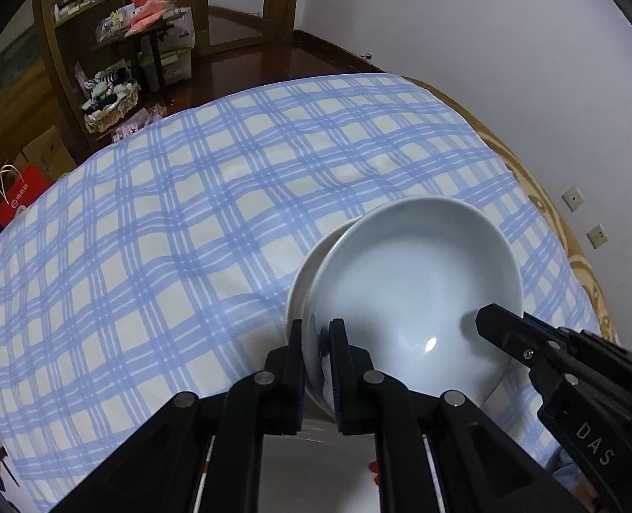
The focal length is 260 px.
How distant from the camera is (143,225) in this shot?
20.7 centimetres

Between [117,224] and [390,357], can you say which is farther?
[117,224]

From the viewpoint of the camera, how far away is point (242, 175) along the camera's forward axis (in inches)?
9.64

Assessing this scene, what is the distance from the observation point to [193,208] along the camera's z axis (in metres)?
0.225

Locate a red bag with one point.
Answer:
(17,196)

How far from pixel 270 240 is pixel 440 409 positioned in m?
0.179

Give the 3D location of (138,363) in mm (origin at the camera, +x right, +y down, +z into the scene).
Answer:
(-142, 84, 159)

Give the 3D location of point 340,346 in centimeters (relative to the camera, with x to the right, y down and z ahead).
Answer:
(0.9, 3.5, 9.6)

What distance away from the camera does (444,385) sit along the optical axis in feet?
0.441

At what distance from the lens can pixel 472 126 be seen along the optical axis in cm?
36.4

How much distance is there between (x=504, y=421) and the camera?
0.540 feet

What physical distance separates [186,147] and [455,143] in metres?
0.355

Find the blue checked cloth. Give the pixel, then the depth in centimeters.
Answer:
(195, 218), 22.1 centimeters

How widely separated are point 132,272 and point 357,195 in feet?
0.721

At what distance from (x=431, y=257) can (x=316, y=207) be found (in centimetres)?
12.4

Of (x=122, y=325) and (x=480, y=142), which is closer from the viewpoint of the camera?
(x=122, y=325)

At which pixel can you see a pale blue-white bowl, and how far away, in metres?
[415, 298], 0.145 metres

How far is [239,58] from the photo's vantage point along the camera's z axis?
1305 mm

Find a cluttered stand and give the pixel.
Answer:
(153,36)

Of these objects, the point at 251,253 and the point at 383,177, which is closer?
the point at 251,253

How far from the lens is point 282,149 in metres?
0.266
